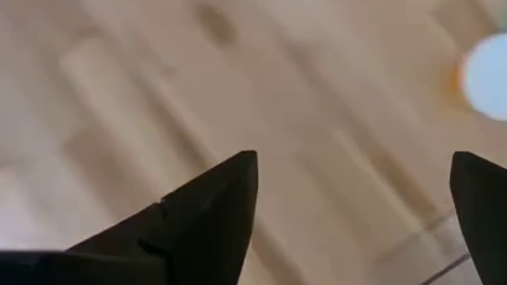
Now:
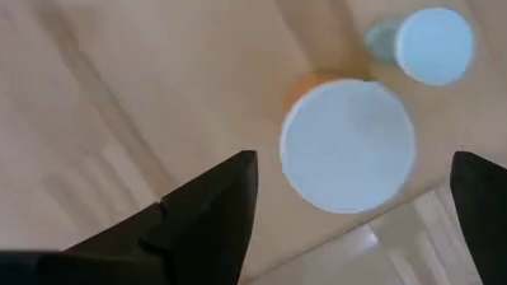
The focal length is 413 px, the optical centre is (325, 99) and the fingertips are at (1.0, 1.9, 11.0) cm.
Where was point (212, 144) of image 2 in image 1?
[404, 116]
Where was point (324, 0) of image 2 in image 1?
[463, 3]
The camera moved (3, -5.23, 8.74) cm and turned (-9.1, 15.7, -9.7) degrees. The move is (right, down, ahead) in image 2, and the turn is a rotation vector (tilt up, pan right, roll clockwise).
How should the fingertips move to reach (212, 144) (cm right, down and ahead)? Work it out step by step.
Same point in image 1: (404, 116)
Lens distortion: small
Corrected for the turn = (404, 116) rotated by (9.1, -15.7, 9.7) degrees = (292, 54)
Shift in y = 54 - 144 = -90 px
Pixels from centre = 54 - 99 = -45 px
Depth = (focal length * move down - pixels from centre * move ahead) / shift = (413 * (-5.23) - (-45) * 8.74) / (-90) = (-2159.99 - (-393.3)) / (-90) = -1766.69 / (-90) = 19.6 cm
Right of the camera = (x - centre x) * depth / focal length = (212 - 325) * 19.6 / 413 = -5.4 cm
Down from the camera = (y - centre y) * depth / focal length = (144 - 99) * 19.6 / 413 = 2.1 cm
From the fingertips = (right, down, depth) - fingertips = (-5.4, 2.1, 19.6) - (1.0, 1.9, 11.0) = (-6.4, 0.2, 8.6) cm
If I closed now, would that point be between the fingertips? no
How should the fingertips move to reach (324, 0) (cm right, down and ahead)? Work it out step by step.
Same point in image 1: (463, 3)
Lens distortion: small
Corrected for the turn = (463, 3) rotated by (9.1, -15.7, 9.7) degrees = (368, -46)
Shift in y = -46 - 0 = -46 px
Pixels from centre = -46 - 99 = -145 px
Depth = (focal length * move down - pixels from centre * move ahead) / shift = (413 * (-5.23) - (-145) * 8.74) / (-46) = (-2159.99 - (-1267.3)) / (-46) = -892.69 / (-46) = 19.4 cm
Right of the camera = (x - centre x) * depth / focal length = (324 - 325) * 19.4 / 413 = 0.0 cm
Down from the camera = (y - centre y) * depth / focal length = (0 - 99) * 19.4 / 413 = -4.7 cm
From the fingertips = (right, down, depth) - fingertips = (0.0, -4.7, 19.4) - (1.0, 1.9, 11.0) = (-1.0, -6.6, 8.4) cm
If I closed now, would that point be between the fingertips? no
